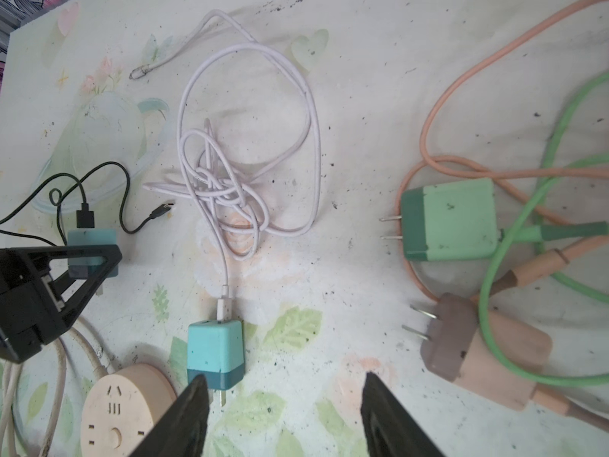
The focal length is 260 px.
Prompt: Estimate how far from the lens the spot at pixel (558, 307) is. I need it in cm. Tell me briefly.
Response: About 15.1 cm from the camera.

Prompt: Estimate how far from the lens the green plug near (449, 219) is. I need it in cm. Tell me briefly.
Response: About 14.6 cm from the camera.

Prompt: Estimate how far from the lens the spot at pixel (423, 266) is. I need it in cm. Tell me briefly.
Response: About 17.5 cm from the camera.

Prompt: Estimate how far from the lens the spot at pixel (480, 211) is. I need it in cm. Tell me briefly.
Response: About 14.1 cm from the camera.

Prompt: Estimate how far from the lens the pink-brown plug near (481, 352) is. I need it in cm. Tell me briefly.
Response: About 13.5 cm from the camera.

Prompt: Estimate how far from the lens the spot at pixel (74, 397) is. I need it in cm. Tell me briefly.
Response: About 27.0 cm from the camera.

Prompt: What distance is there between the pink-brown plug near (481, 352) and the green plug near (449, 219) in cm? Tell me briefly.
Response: Roughly 6.5 cm.

